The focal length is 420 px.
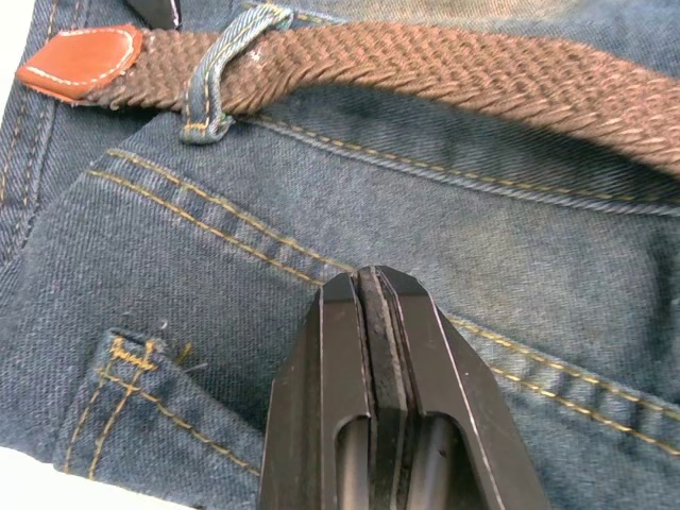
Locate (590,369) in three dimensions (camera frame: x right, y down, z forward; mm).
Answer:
(55, 26, 89)

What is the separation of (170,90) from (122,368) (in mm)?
72

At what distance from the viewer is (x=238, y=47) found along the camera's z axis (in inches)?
4.19

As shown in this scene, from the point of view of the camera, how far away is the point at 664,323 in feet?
0.292

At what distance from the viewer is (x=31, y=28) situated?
12.8 cm

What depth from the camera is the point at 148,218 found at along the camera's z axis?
0.320ft

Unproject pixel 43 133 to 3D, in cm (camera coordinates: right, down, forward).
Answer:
(-8.4, -3.3, 11.8)

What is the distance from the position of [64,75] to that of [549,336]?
0.474ft

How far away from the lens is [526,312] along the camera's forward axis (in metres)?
0.095

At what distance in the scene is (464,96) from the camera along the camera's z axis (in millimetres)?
93

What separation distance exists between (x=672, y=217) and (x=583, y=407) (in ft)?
0.157

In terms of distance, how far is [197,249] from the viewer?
0.325ft

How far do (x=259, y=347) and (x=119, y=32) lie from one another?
0.099m

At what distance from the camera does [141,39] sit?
0.118 meters

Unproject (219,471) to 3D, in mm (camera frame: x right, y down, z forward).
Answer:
(-23, 43, 81)

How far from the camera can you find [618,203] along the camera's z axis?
0.099 metres

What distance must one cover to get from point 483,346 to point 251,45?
9.6 centimetres

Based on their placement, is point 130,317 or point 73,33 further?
point 73,33

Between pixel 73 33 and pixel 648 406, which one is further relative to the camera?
pixel 73 33

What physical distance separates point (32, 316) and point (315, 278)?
0.061 m
